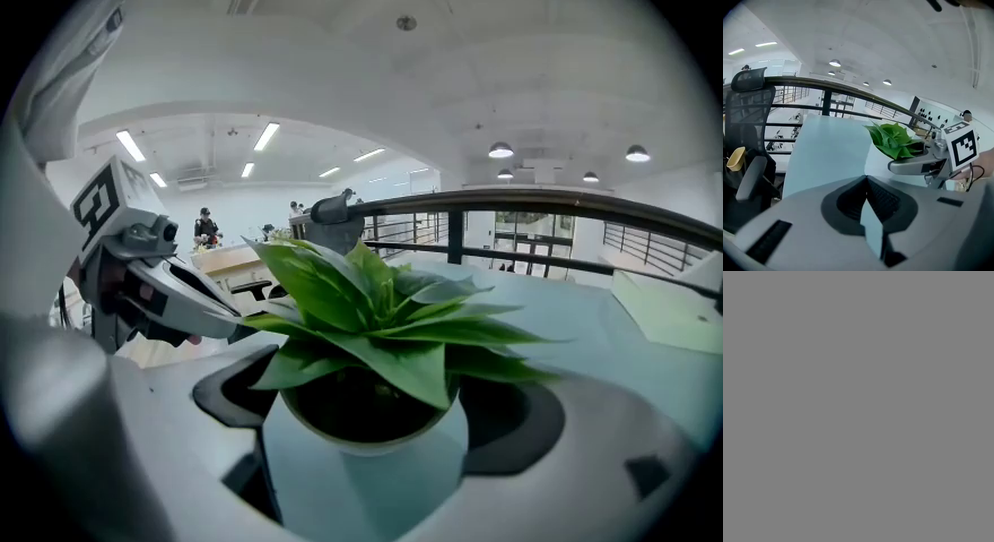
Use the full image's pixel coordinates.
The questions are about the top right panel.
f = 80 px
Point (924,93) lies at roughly 3.08 m from the camera.
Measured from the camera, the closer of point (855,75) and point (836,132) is point (836,132).
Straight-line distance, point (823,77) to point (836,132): 7.64 m.
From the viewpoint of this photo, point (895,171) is 0.14 m away.
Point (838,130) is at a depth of 0.43 m.
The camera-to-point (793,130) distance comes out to 3.70 m.
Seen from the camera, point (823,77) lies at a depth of 5.60 m.
